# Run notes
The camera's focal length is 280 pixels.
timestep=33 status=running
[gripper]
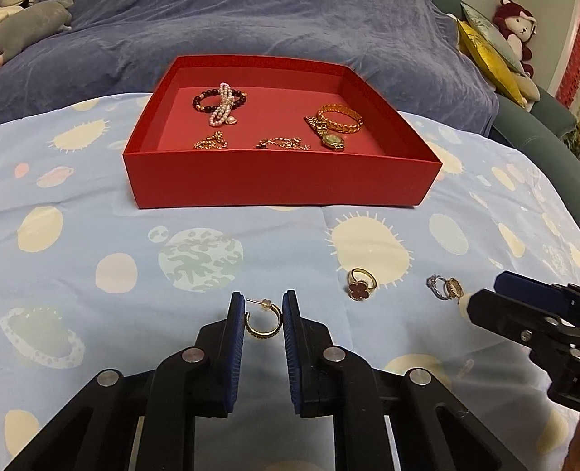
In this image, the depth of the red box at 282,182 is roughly 7.5 inches.
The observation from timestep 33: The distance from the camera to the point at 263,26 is 26.2 inches.
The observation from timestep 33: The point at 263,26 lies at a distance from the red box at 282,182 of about 29.7 inches.
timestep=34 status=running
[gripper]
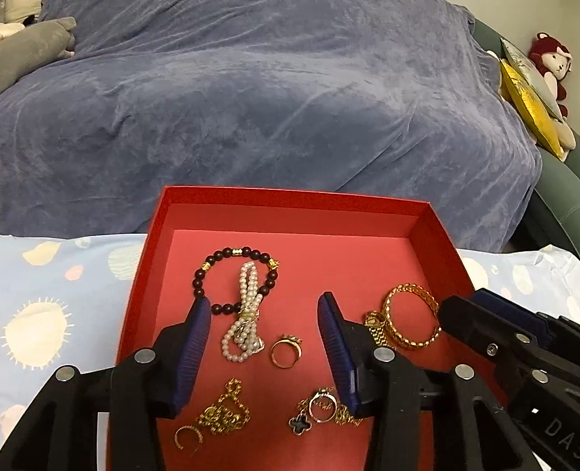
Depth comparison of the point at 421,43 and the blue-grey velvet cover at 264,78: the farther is the point at 421,43.
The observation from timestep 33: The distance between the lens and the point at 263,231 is 7.5 inches.
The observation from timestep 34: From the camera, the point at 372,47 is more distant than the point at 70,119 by 13.7 inches.
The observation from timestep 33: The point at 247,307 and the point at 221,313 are 0.6 inches apart.
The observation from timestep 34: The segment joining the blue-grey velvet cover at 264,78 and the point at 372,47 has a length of 21.2 inches.
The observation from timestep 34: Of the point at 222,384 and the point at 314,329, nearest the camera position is the point at 222,384.
